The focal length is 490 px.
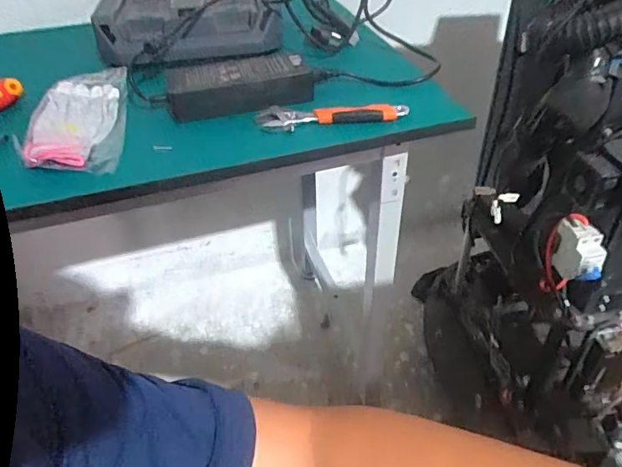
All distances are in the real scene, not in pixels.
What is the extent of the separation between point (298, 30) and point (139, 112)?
28.8 cm

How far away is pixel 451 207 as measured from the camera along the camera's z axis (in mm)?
1600

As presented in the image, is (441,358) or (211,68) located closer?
(211,68)

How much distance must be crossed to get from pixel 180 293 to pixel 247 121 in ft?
2.971

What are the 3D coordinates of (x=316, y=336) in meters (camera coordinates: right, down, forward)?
(0.014, 0.264, 1.275)

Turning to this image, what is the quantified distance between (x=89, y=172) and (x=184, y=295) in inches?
35.81

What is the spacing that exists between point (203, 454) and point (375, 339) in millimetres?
989

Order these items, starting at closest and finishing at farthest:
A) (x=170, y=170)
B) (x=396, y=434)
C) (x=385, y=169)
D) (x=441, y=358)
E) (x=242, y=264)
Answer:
(x=396, y=434), (x=170, y=170), (x=385, y=169), (x=441, y=358), (x=242, y=264)

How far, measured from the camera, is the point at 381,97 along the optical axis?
0.652m

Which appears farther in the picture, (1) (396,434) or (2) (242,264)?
(2) (242,264)

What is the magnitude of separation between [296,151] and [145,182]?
16.9 cm

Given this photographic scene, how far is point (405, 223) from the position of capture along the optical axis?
1.642 metres

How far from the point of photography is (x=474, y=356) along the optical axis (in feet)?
3.458

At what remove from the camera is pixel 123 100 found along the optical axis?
65.1 cm

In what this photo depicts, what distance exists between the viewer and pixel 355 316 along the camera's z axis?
1.304 meters

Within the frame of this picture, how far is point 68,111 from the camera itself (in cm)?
63.2

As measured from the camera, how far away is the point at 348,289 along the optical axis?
1.384 m

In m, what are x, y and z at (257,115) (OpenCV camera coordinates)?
(-0.066, -0.147, 0.619)

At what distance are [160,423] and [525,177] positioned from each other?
68.8 cm

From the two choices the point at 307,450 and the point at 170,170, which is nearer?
the point at 307,450

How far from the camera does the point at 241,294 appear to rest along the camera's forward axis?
4.644 ft

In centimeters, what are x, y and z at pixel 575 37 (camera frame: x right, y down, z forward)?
(31.7, -23.5, 59.2)

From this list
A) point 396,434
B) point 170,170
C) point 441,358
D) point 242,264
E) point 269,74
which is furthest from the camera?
point 242,264
